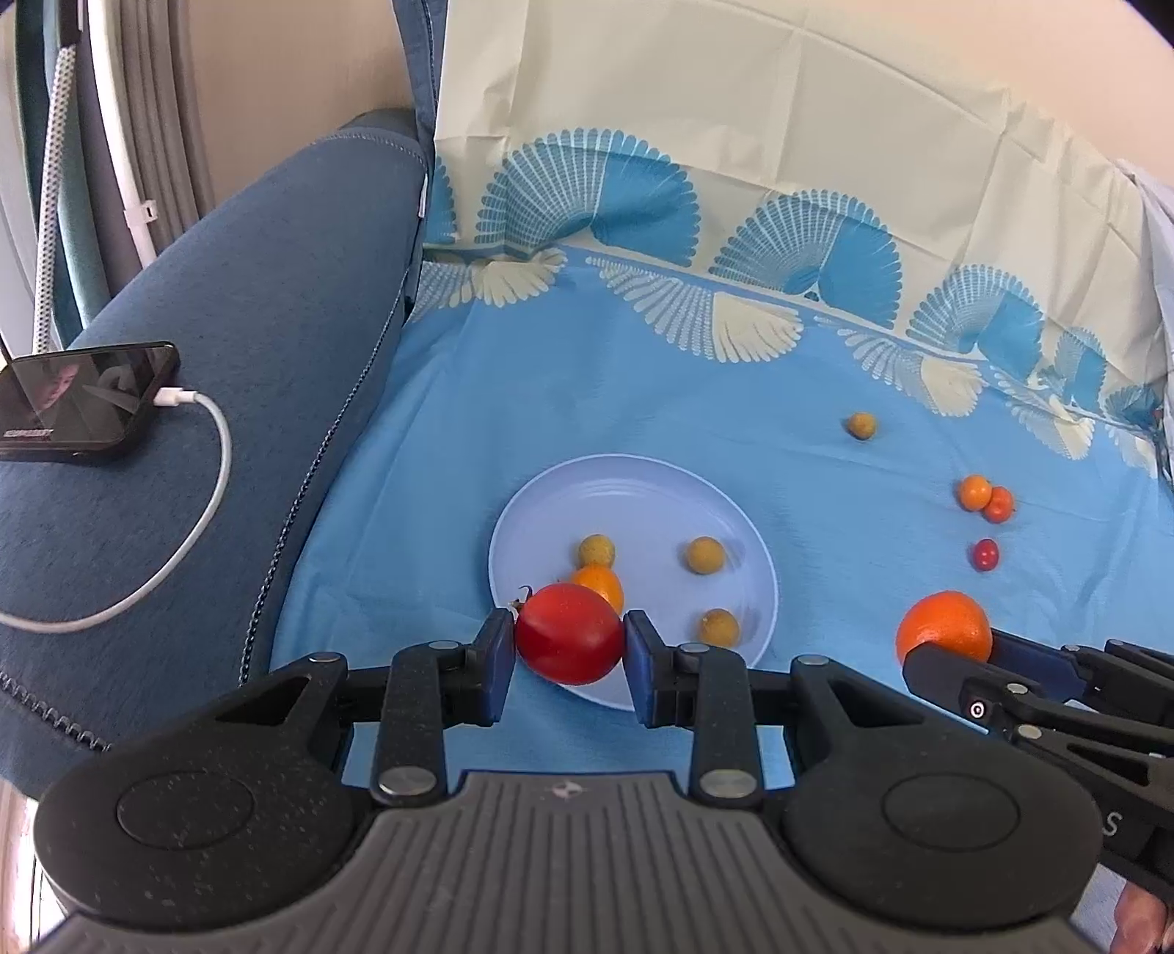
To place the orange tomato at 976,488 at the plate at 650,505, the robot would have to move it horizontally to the left in the image.
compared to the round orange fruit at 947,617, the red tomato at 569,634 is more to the left in this shot.
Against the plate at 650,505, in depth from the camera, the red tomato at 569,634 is closer.
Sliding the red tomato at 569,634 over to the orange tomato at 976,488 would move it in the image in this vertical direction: up.
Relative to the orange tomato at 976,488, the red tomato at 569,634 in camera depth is closer.
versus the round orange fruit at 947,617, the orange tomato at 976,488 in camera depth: farther
